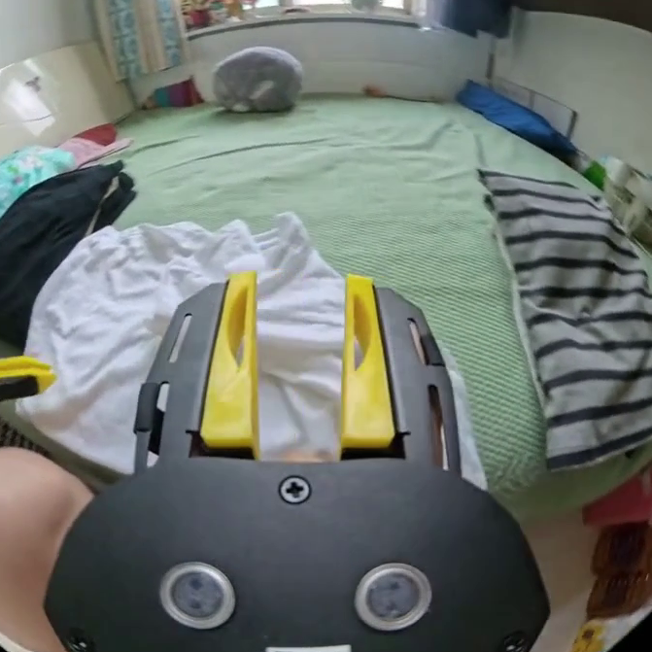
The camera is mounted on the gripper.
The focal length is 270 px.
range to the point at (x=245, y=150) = 587 mm
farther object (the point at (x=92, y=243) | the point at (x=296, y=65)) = the point at (x=296, y=65)
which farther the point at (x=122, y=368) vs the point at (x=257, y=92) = the point at (x=257, y=92)
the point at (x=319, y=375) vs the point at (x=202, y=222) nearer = the point at (x=319, y=375)
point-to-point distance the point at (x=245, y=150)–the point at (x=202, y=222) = 337 mm
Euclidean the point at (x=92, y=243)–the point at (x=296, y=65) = 1064 mm
